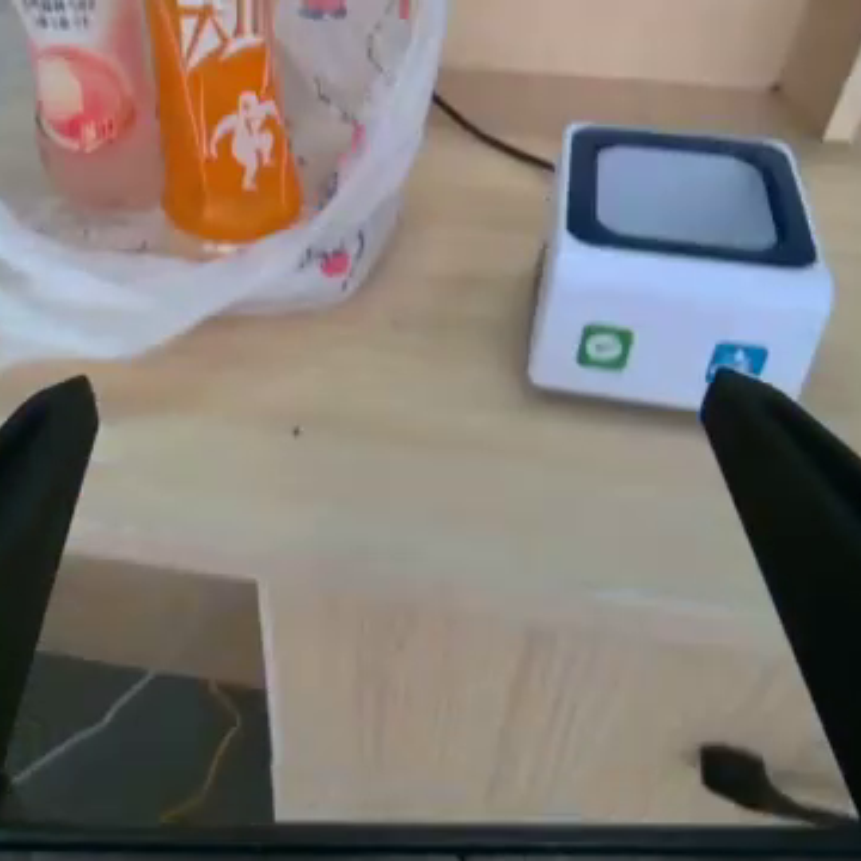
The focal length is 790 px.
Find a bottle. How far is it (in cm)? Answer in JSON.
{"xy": [233, 171], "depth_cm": 34.8}
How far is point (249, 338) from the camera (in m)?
0.34
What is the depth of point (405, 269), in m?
0.39
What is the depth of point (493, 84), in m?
0.59
